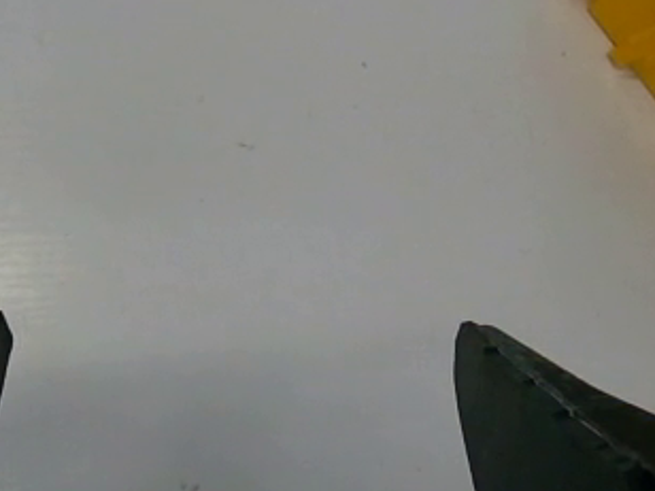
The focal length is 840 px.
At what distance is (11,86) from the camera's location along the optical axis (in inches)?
14.27

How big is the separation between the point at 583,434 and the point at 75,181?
31.4 centimetres

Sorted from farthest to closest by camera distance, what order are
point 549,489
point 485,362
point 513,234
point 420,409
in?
point 513,234, point 420,409, point 485,362, point 549,489

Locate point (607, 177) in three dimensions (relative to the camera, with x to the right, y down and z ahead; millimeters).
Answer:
(154, -38, 476)

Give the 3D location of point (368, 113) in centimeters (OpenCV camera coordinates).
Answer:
(2.0, -6.7, 42.6)

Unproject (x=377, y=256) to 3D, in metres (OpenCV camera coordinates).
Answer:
(0.024, 0.005, 0.419)

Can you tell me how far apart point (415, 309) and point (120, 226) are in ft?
0.499

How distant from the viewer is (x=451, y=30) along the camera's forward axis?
0.449m

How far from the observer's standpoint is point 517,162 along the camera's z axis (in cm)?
45.5

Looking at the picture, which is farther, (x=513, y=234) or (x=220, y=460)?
(x=513, y=234)

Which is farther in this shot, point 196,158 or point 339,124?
point 339,124

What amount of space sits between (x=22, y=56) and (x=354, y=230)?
0.579 ft

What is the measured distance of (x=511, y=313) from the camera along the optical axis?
0.444 meters

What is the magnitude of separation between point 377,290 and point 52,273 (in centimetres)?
15.7

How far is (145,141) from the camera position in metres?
0.382

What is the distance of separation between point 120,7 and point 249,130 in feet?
0.275

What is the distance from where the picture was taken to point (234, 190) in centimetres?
39.6

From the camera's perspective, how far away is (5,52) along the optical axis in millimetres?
363

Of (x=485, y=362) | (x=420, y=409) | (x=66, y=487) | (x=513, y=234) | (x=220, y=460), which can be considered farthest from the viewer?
(x=513, y=234)

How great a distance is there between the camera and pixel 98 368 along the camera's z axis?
0.364m

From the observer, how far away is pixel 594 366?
459 millimetres

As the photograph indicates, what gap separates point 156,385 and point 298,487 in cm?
8.3
